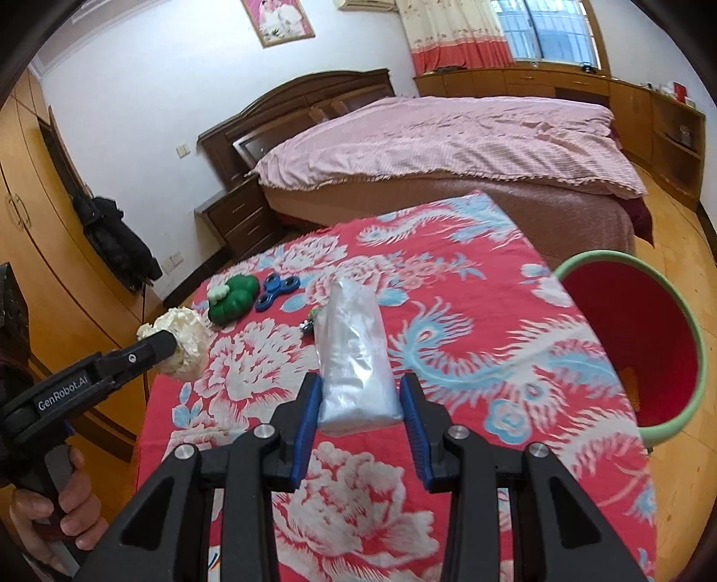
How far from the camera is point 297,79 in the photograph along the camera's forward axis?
1648 mm

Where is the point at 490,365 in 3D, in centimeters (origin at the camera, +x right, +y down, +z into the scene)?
(10.5, 4.4, 20.2)

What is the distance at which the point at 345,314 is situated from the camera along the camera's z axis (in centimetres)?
12.4

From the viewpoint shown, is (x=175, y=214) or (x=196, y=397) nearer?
(x=196, y=397)

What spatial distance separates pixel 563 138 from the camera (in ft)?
1.734

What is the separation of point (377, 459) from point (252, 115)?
7.526 feet

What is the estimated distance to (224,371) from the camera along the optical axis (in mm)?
305

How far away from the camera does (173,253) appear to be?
1.651 meters

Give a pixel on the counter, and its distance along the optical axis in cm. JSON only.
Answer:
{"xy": [516, 340], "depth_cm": 20.7}

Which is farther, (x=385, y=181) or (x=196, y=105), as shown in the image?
(x=196, y=105)

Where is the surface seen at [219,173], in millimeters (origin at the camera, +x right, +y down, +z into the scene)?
(-1040, -1028, 1666)

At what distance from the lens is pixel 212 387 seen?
0.964ft

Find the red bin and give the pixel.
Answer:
(637,345)

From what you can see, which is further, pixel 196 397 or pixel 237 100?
pixel 237 100

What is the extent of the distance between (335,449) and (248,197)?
69.62 inches

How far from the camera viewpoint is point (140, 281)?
1273 millimetres

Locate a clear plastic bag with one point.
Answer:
(354,354)

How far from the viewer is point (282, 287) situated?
0.373 metres

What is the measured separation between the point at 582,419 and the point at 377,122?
6.462 ft

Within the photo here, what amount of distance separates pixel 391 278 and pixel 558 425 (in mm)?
233
